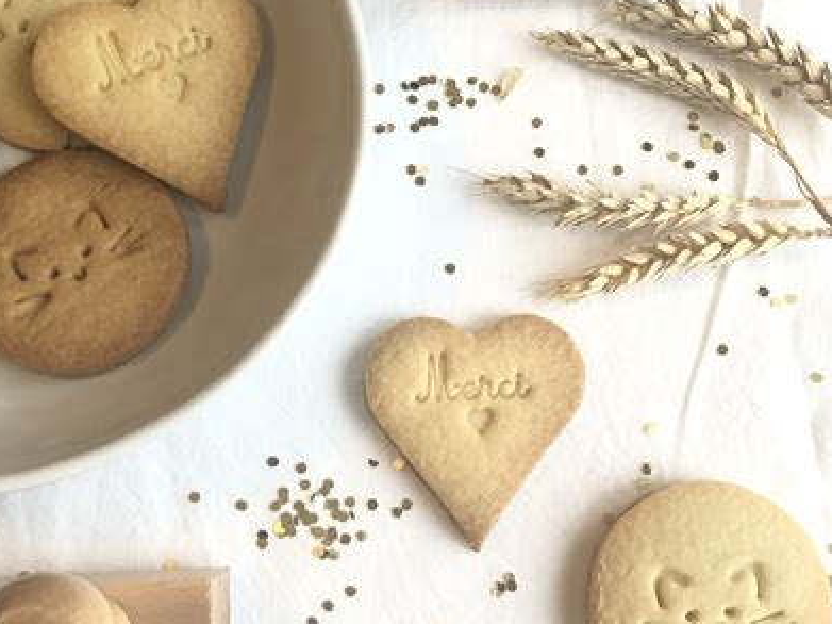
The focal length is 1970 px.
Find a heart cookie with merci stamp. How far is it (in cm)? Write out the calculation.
Pixel: (158, 77)
Edges: (35, 47), (247, 99)
Apparent size = √((247 - 35)² + (99 - 47)²) = 218 px
Actual size ≈ 5.8 cm
Depth = focal length × actual size / apparent size = 1970 × 5.8 / 218 = 52.4 cm
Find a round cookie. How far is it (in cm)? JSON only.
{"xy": [709, 603], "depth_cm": 54.2}
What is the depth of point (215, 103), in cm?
52.4
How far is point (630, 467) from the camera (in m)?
0.554
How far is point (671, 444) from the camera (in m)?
0.555
